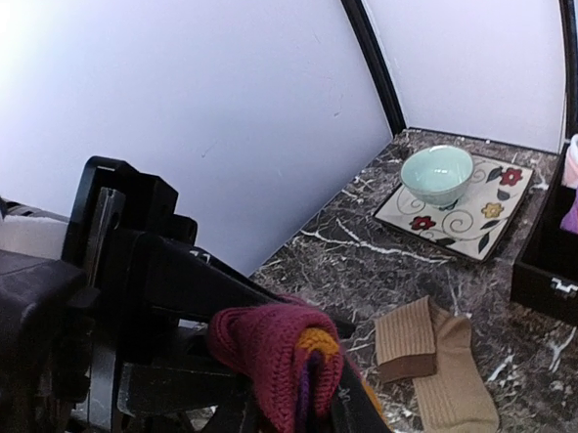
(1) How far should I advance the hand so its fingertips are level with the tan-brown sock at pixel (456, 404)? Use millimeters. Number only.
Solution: 98
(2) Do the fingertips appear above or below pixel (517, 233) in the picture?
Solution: below
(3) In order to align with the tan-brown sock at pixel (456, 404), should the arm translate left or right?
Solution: right
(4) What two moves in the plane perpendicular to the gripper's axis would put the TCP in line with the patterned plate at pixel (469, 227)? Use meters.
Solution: right: 0.255, down: 0.140
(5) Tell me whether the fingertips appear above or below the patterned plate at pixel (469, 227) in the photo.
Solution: below
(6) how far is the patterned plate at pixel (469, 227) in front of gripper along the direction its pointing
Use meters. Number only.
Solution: 0.320
